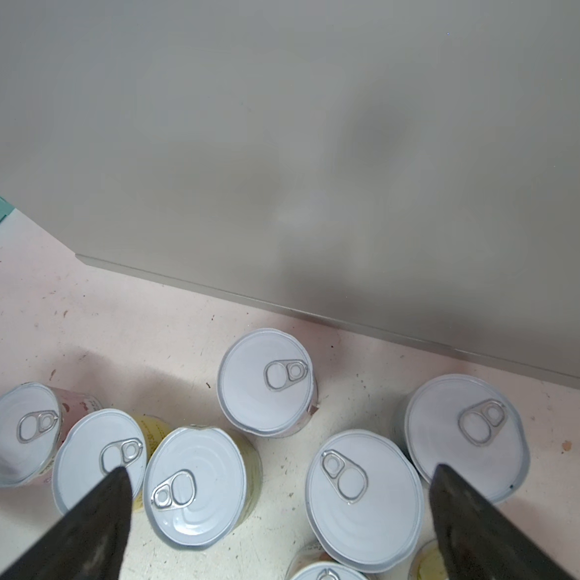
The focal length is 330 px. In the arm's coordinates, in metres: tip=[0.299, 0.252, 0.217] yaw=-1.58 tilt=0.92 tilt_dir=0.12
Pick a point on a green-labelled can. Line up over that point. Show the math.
Green-labelled can: at (197, 487)
Spot straight below the gripper: (308, 472)
Error right in the picture ≈ -0.077 m
Error up in the picture ≈ -0.008 m
Picture right, in the arm's axes = (cos(yaw), sin(yaw)) = (cos(-1.58), sin(-1.58)) = (-0.009, -1.000)
Picture up, in the arm's axes = (-sin(yaw), cos(yaw)) = (1.000, -0.009)
Move = error right × picture right + error up × picture up = -0.077 × (-0.009, -1.000) + (-0.008) × (1.000, -0.009) = (-0.007, 0.077) m
New position = tip + move = (0.299, 0.252) + (-0.007, 0.077) = (0.292, 0.329) m
Distance to move = √((-0.007)² + 0.077²) = 0.077 m
Lined up before moving (within 0.02 m)? 0.077 ≥ 0.02, so no
